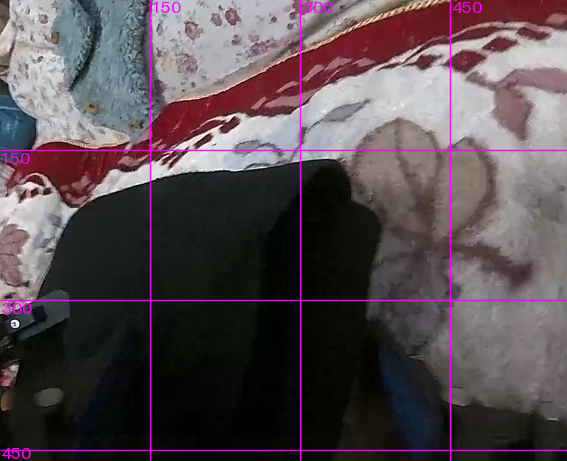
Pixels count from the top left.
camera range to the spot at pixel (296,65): 33.1 centimeters.
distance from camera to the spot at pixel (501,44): 16.6 centimeters.
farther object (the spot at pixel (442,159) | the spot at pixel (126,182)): The spot at pixel (126,182).
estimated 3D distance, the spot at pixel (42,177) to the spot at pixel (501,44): 74.9 centimeters.
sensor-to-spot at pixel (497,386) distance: 8.2 centimeters.
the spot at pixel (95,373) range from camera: 7.5 centimeters.
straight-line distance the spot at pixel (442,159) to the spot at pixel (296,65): 23.8 centimeters.
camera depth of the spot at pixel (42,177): 58.3 centimeters.
